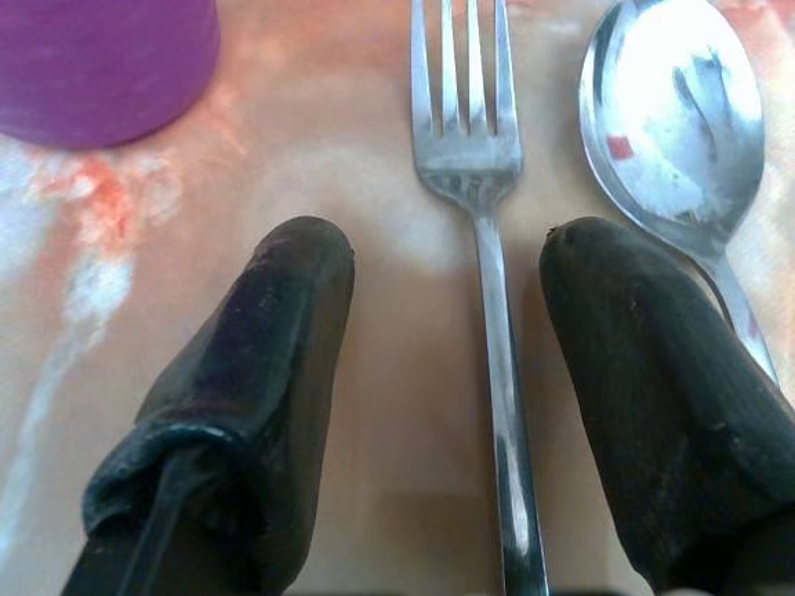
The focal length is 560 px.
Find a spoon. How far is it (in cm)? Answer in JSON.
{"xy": [668, 116], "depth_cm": 11.7}
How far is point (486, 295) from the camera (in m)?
0.105
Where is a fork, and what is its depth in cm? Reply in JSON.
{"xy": [482, 250], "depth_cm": 10.9}
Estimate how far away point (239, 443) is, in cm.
5.6
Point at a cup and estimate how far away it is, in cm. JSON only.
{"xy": [104, 64], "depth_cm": 9.8}
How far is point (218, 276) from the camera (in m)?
0.110
